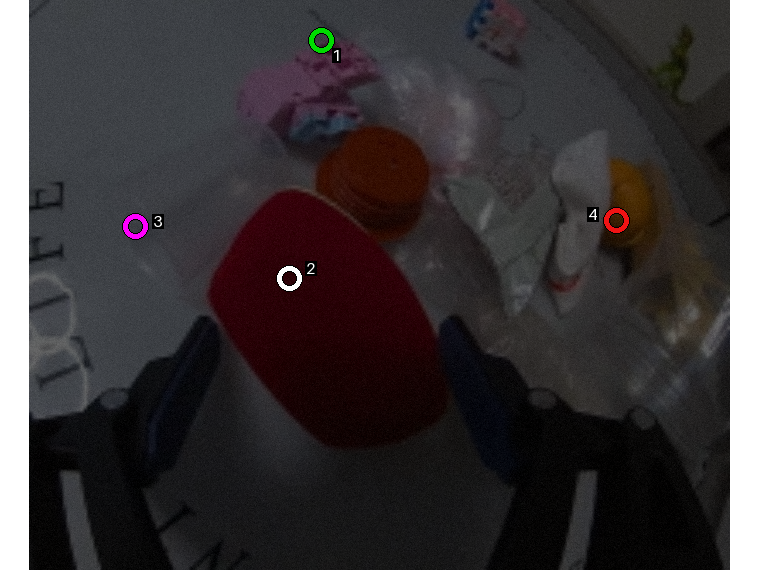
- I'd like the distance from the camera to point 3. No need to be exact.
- 12 cm
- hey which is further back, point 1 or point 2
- Point 1
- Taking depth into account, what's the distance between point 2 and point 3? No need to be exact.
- 6 cm
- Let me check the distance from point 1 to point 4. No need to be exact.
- 21 cm
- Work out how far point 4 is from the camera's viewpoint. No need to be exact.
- 20 cm
